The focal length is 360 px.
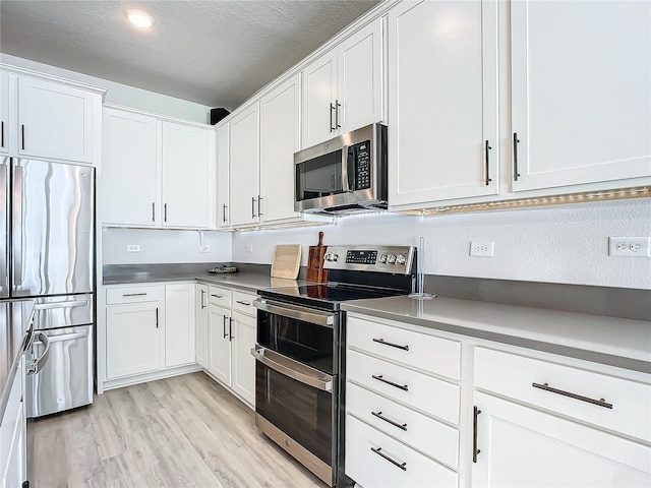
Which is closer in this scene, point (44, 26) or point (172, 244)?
point (44, 26)

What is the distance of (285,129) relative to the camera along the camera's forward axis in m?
2.62

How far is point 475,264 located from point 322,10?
1.87m

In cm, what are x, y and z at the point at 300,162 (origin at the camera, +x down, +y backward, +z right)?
(-54, -240, -16)

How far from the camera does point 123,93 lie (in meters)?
3.47

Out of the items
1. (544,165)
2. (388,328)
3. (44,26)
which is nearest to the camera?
(544,165)

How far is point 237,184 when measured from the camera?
3.31 metres

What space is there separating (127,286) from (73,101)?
4.81ft

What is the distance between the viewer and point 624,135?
110cm

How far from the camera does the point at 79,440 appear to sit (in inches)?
87.0

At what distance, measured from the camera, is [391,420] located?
1.49 m

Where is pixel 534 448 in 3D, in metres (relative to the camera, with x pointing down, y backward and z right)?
(0.61, -1.08, 0.62)

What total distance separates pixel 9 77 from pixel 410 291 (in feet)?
9.87

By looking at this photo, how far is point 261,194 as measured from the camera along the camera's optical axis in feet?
9.65

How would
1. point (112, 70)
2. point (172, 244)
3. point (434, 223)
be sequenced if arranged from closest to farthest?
point (434, 223) < point (112, 70) < point (172, 244)

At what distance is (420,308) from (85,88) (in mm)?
2902

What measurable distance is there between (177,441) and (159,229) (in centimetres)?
207

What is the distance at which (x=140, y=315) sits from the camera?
3076 millimetres

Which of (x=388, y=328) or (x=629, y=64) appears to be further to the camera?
(x=388, y=328)

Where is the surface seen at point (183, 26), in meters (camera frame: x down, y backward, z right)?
(-1.51, -2.53, -0.99)

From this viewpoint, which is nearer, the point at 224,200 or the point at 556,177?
the point at 556,177

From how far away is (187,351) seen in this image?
3.32 meters

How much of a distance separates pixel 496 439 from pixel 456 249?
38.4 inches
